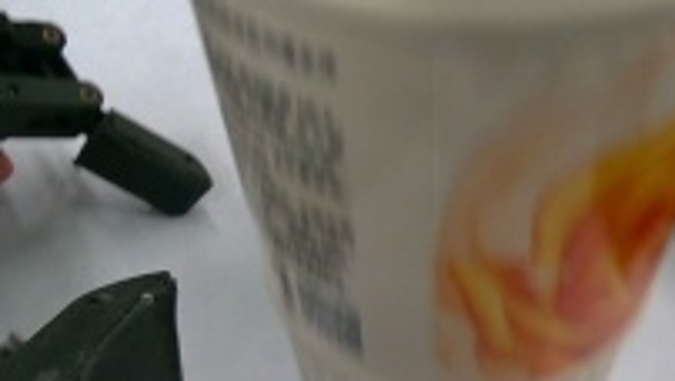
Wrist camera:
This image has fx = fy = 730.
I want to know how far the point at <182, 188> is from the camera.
9.9 in.
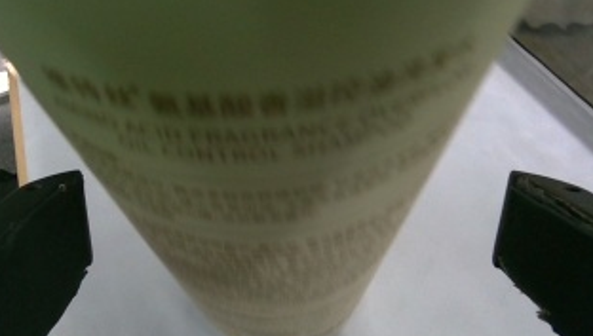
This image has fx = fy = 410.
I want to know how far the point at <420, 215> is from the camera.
8.2 in.
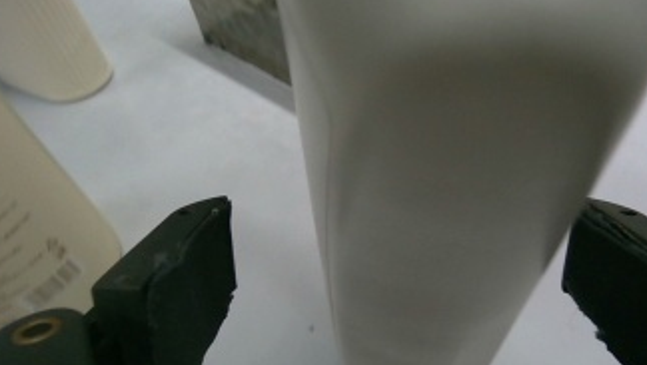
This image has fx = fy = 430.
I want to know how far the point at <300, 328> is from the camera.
8.3 in.
